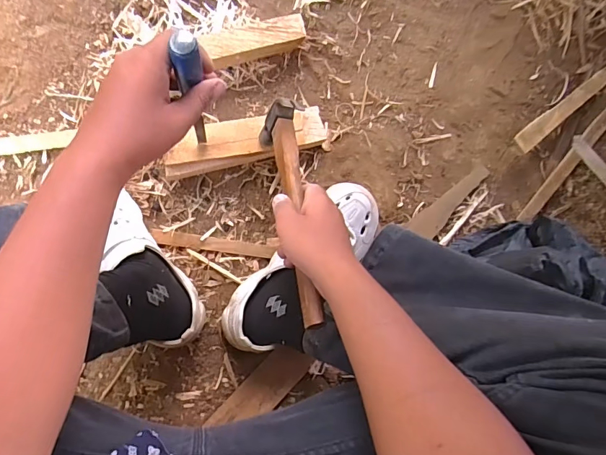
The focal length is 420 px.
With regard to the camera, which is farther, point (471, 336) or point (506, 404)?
point (471, 336)

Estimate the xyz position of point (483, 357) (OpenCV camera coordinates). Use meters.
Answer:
(0.144, 0.105, 0.348)

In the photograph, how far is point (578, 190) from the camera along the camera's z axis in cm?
72.3

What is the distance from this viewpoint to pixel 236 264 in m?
0.617

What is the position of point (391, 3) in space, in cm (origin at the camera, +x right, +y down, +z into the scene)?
(13.7, -35.0, 66.8)

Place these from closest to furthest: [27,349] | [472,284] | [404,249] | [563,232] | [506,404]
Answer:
1. [27,349]
2. [506,404]
3. [472,284]
4. [404,249]
5. [563,232]

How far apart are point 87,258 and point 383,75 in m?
0.541

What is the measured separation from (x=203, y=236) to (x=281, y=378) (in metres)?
0.238

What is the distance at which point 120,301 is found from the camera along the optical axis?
43.6cm

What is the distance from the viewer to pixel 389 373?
30.9 centimetres

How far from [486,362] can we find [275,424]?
187 millimetres

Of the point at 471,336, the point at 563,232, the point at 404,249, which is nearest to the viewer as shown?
the point at 471,336

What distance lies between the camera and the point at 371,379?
12.57 inches

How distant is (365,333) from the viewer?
333 millimetres

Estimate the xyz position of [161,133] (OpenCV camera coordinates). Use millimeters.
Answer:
(-116, -76, 336)

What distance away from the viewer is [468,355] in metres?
0.356

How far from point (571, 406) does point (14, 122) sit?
660 millimetres

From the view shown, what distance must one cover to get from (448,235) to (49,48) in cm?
64.2

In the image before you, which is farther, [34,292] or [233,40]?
[233,40]

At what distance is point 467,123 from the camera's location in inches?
27.36

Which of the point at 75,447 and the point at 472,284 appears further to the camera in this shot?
the point at 472,284

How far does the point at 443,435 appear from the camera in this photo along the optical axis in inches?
10.71

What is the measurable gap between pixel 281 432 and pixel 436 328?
0.166m
